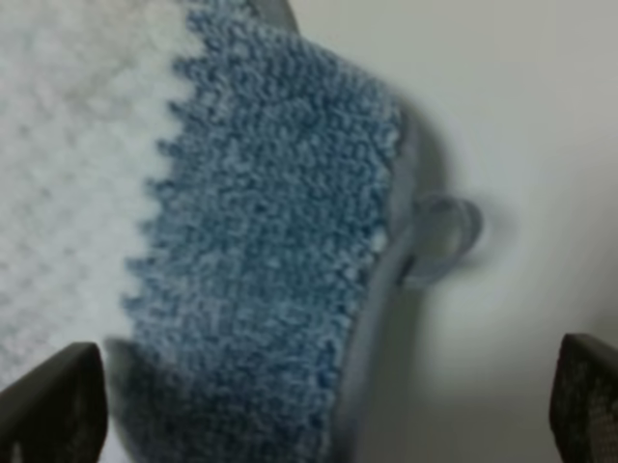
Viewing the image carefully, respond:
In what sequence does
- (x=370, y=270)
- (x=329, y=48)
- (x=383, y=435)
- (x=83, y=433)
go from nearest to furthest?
1. (x=83, y=433)
2. (x=370, y=270)
3. (x=329, y=48)
4. (x=383, y=435)

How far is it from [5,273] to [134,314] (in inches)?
1.13

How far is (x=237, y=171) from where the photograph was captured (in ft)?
0.391

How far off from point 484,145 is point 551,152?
18mm

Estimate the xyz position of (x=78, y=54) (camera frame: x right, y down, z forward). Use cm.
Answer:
(-4.6, -3.5, 11.6)

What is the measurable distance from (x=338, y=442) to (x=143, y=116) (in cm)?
7.9

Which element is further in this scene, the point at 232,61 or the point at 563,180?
the point at 563,180

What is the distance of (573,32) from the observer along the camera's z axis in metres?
0.148

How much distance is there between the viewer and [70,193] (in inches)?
4.77

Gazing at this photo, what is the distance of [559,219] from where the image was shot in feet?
0.518

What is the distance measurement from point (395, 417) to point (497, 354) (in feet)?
0.110

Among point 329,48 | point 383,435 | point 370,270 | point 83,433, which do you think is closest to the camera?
point 83,433

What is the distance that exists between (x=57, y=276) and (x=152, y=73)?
0.152 feet

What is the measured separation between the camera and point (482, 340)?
0.537 feet

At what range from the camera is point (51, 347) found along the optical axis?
127 mm

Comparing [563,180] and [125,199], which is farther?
[563,180]

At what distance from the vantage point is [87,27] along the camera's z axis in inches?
4.55

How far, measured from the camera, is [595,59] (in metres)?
0.150

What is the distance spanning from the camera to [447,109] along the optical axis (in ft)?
0.492

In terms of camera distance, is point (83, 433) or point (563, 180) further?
point (563, 180)

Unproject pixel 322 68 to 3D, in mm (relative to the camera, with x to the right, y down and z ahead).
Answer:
(2, -34, 121)

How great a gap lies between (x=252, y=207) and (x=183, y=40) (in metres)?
0.036

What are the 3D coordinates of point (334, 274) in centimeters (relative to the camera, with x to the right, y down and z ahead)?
(0.5, 0.9, 12.1)
